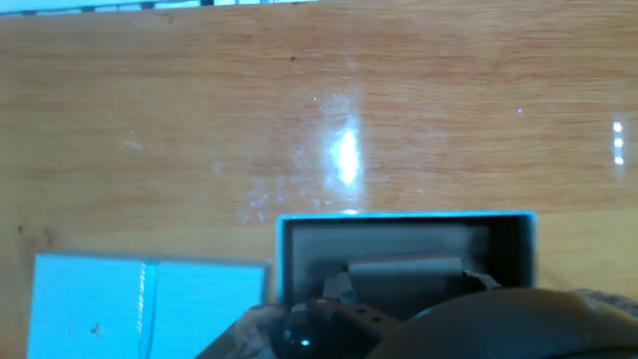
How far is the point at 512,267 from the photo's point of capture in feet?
0.924

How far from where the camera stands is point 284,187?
33.0cm

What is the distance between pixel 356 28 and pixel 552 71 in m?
0.146

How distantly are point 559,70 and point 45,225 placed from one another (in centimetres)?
39.2

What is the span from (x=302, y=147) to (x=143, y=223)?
0.423 ft

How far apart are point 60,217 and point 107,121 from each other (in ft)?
0.257

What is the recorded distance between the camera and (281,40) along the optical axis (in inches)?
13.15

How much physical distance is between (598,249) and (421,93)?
0.555 ft

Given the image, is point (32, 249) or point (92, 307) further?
point (32, 249)

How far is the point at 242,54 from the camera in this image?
0.334 meters

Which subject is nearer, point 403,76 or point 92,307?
point 92,307

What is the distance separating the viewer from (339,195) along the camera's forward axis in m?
0.329

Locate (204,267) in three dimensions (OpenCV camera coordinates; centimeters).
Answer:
(-7.9, 5.6, 29.6)

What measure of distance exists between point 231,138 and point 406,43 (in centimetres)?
14.6

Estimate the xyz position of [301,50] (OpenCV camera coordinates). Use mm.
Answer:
(-18, -98, 333)

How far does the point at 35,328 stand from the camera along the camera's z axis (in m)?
0.296

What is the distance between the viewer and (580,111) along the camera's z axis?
328 millimetres

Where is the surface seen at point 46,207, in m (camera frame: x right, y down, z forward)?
(-0.204, 0.019, 0.332)

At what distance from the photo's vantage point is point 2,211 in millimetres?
332

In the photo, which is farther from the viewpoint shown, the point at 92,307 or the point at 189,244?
the point at 189,244

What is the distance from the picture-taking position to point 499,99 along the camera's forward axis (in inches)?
12.97
